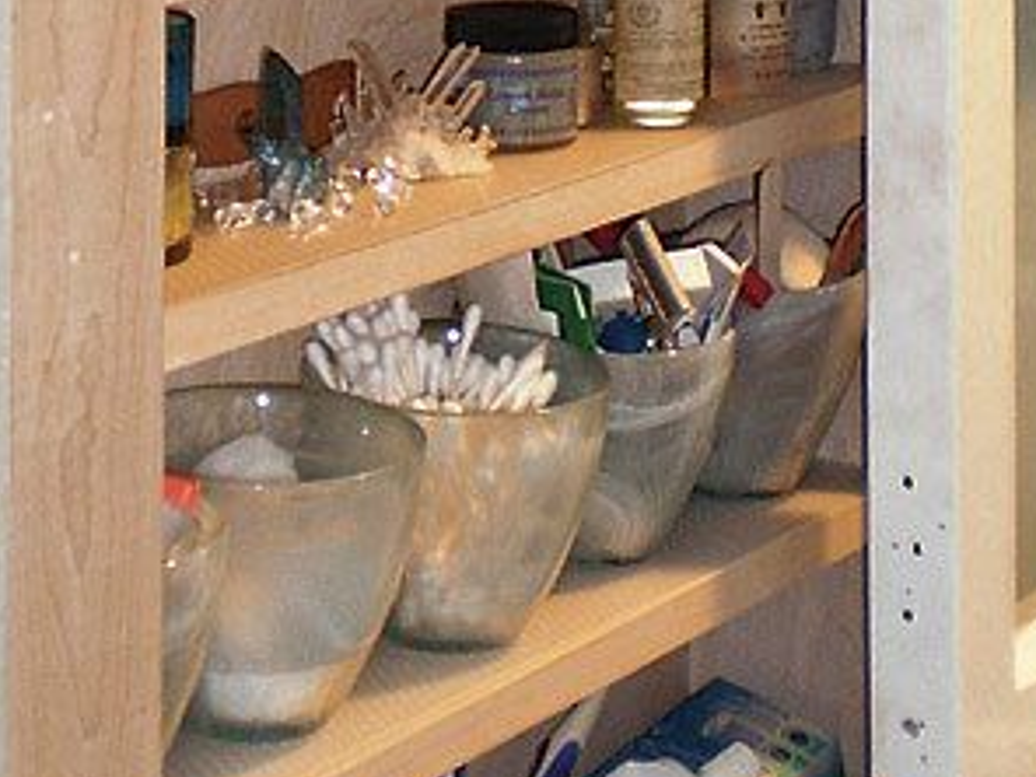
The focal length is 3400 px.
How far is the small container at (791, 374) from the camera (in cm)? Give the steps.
Endpoints: (814, 288), (762, 500)
True size ≈ 10.5 cm
Size in pixels = √((814 - 762)² + (500 - 288)²) = 218 px
Distance = focal length × true size / size in pixels = 3400 × 10.5 / 218 = 163.8 cm
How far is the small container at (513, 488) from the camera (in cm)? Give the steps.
Endpoints: (521, 331), (464, 653)
True size ≈ 13.5 cm
Size in pixels = √((521 - 464)² + (653 - 331)²) = 327 px
Distance = focal length × true size / size in pixels = 3400 × 13.5 / 327 = 140.4 cm
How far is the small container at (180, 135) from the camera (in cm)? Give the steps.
Endpoints: (180, 8), (179, 262)
True size ≈ 9.3 cm
Size in pixels = √((180 - 179)² + (262 - 8)²) = 254 px
Distance = focal length × true size / size in pixels = 3400 × 9.3 / 254 = 124.5 cm
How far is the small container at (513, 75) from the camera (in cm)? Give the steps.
Endpoints: (513, 0), (513, 153)
True size ≈ 6.8 cm
Size in pixels = 153 - 0 = 153 px
Distance = focal length × true size / size in pixels = 3400 × 6.8 / 153 = 151.1 cm
